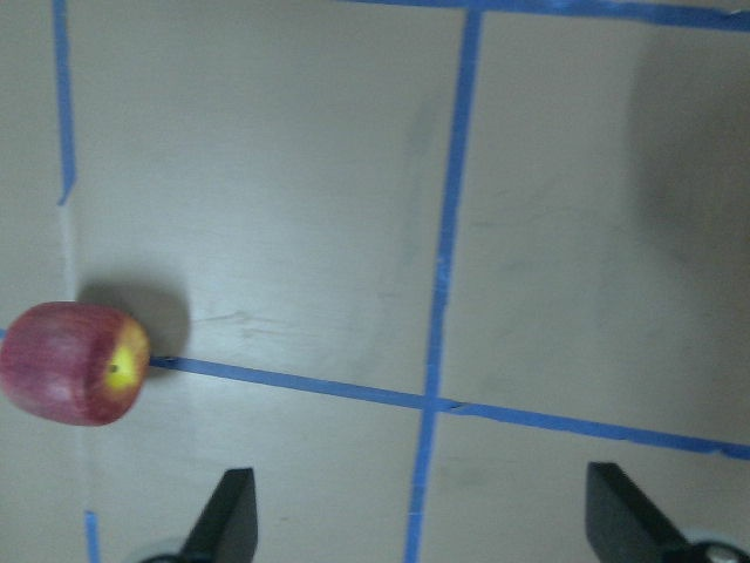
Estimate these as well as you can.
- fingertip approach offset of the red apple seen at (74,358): 15.9 cm
